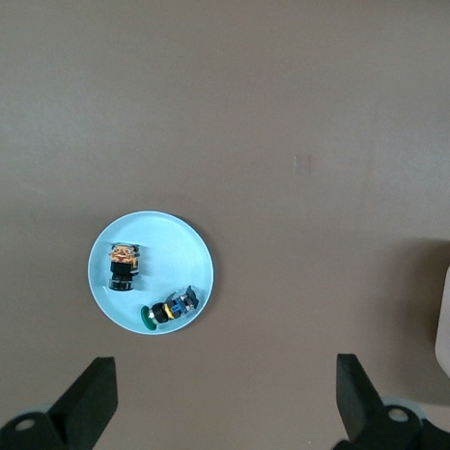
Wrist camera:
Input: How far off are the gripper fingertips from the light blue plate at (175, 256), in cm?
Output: About 41 cm.
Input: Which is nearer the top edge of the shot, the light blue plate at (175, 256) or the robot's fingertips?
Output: The light blue plate at (175, 256).
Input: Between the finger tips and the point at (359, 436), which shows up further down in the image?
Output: The point at (359, 436).
